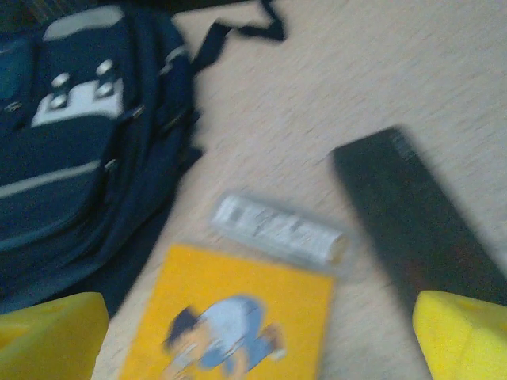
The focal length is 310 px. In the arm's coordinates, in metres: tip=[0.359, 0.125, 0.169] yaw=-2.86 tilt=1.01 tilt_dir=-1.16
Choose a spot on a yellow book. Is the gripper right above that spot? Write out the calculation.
Yellow book: pixel (226, 317)
Spot straight below the gripper: (303, 346)
Error right in the picture: about -0.056 m
Error up in the picture: about 0.021 m
Picture right, in the arm's axes = (cos(yaw), sin(yaw)) = (cos(-2.86), sin(-2.86)) = (-0.961, -0.278)
Picture up, in the arm's axes = (-sin(yaw), cos(yaw)) = (0.278, -0.961)
Move = error right * picture right + error up * picture up = -0.056 * (-0.961, -0.278) + 0.021 * (0.278, -0.961) = (0.060, -0.005) m
Goal = tip + move = (0.359, 0.125) + (0.060, -0.005) = (0.419, 0.120) m
Length of the move = sqrt(0.060^2 + (-0.005)^2) = 0.060 m
Lined up (within 0.02 m)? 0.060 >= 0.02, so no
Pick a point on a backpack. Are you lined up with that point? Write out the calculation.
Backpack: pixel (99, 114)
Spot straight below the gripper: (303, 346)
Error right in the picture: about -0.200 m
Error up in the picture: about 0.232 m
Picture right, in the arm's axes = (cos(yaw), sin(yaw)) = (cos(-2.86), sin(-2.86)) = (-0.961, -0.278)
Picture up, in the arm's axes = (-sin(yaw), cos(yaw)) = (0.278, -0.961)
Move = error right * picture right + error up * picture up = -0.200 * (-0.961, -0.278) + 0.232 * (0.278, -0.961) = (0.257, -0.167) m
Goal = tip + move = (0.359, 0.125) + (0.257, -0.167) = (0.616, -0.042) m
Length of the move = sqrt(0.257^2 + (-0.167)^2) = 0.306 m
Lined up (within 0.02 m)? 0.306 >= 0.02, so no
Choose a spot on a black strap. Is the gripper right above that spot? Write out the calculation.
Black strap: pixel (211, 47)
Spot straight below the gripper: (303, 346)
Error right in the picture: about -0.085 m
Error up in the picture: about 0.344 m
Picture right, in the arm's axes = (cos(yaw), sin(yaw)) = (cos(-2.86), sin(-2.86)) = (-0.961, -0.278)
Picture up, in the arm's axes = (-sin(yaw), cos(yaw)) = (0.278, -0.961)
Move = error right * picture right + error up * picture up = -0.085 * (-0.961, -0.278) + 0.344 * (0.278, -0.961) = (0.177, -0.307) m
Goal = tip + move = (0.359, 0.125) + (0.177, -0.307) = (0.536, -0.182) m
Length of the move = sqrt(0.177^2 + (-0.307)^2) = 0.354 m
Lined up (within 0.02 m)? 0.354 >= 0.02, so no
